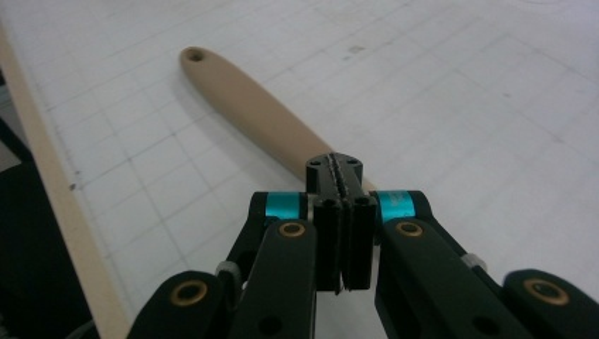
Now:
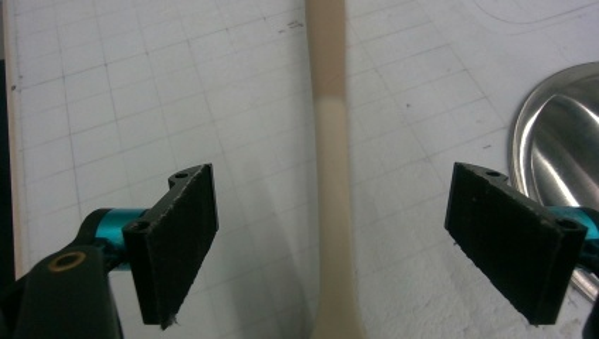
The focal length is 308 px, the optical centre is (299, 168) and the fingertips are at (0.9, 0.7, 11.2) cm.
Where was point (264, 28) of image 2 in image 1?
[328, 59]
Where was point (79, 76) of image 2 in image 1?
[149, 154]
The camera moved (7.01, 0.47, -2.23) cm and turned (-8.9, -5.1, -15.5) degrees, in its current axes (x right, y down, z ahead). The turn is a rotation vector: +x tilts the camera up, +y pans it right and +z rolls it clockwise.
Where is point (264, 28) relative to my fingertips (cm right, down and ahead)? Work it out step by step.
Match in image 1: (328, 59)
Lens distortion: small
Without the rotation = (328, 59) rotated by (8.9, 5.1, 15.5) degrees = (396, 17)
Parallax in x = 396 - 264 = 132 px
Pixels from centre = 396 - 299 = 97 px
Depth = (focal length * move right - pixels from centre * move ahead) / parallax = (308 * 7.01 - 97 * (-2.23)) / 132 = (2159.08 - (-216.31)) / 132 = 2375.39 / 132 = 18.0 cm
Right of the camera = (x - centre x) * depth / focal length = (264 - 299) * 18.0 / 308 = -2.0 cm
Down from the camera = (y - centre y) * depth / focal length = (28 - 168) * 18.0 / 308 = -8.2 cm
From the fingertips = (right, down, depth) - fingertips = (-2.0, -8.2, 18.0) - (0.9, 0.7, 11.2) = (-2.9, -8.9, 6.8) cm
Between the fingers? no
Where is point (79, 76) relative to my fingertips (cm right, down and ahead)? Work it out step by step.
Match in image 1: (149, 154)
Lens distortion: small
Without the rotation = (149, 154) rotated by (8.9, 5.1, 15.5) degrees = (193, 71)
Parallax in x = 193 - 79 = 114 px
Pixels from centre = 193 - 299 = -106 px
Depth = (focal length * move right - pixels from centre * move ahead) / parallax = (308 * 7.01 - (-106) * (-2.23)) / 114 = (2159.08 - 236.38) / 114 = 1922.7 / 114 = 16.9 cm
Right of the camera = (x - centre x) * depth / focal length = (79 - 299) * 16.9 / 308 = -12.1 cm
Down from the camera = (y - centre y) * depth / focal length = (76 - 168) * 16.9 / 308 = -5.0 cm
From the fingertips = (right, down, depth) - fingertips = (-12.1, -5.0, 16.9) - (0.9, 0.7, 11.2) = (-13.0, -5.7, 5.7) cm
Between the fingers? no
